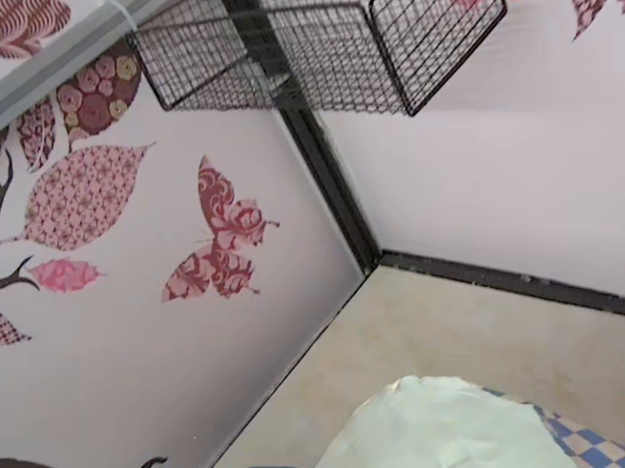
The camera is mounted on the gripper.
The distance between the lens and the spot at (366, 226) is 964 millimetres.
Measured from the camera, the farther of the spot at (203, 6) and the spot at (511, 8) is the spot at (203, 6).
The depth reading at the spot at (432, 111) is 736 millimetres.
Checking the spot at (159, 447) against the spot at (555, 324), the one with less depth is the spot at (555, 324).
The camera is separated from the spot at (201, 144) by 809 millimetres.
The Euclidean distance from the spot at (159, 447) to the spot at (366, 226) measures 410 millimetres.
